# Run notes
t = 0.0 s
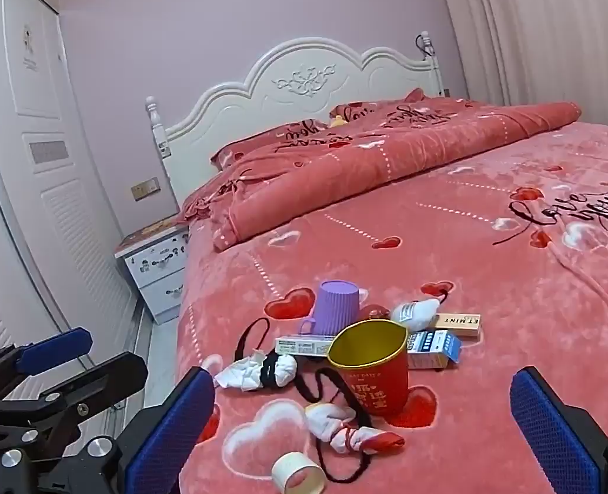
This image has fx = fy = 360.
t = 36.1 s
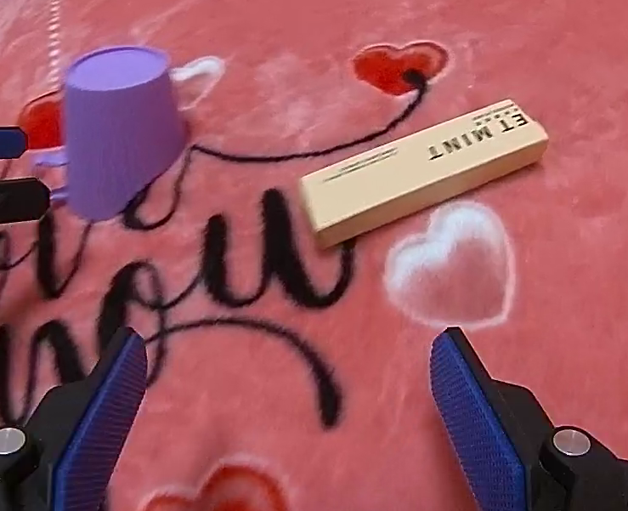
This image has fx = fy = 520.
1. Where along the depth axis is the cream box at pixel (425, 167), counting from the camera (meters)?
0.18
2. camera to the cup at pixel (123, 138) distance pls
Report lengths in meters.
0.22
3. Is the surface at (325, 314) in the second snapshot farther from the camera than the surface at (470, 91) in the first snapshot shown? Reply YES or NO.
NO
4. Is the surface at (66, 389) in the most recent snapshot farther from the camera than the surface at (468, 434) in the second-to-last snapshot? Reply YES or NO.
NO
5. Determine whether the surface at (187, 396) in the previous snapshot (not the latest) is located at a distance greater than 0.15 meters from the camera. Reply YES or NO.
NO
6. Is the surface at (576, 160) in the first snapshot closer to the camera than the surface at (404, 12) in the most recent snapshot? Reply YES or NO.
NO
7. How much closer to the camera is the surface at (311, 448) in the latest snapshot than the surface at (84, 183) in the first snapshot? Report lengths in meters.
1.46
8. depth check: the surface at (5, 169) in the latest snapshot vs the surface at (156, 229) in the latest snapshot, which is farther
surface at (5, 169) in the latest snapshot
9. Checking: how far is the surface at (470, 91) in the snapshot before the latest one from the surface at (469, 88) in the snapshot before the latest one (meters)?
0.03
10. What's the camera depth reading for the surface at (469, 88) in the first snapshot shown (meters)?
2.22
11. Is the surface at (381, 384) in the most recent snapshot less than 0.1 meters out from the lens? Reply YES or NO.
NO
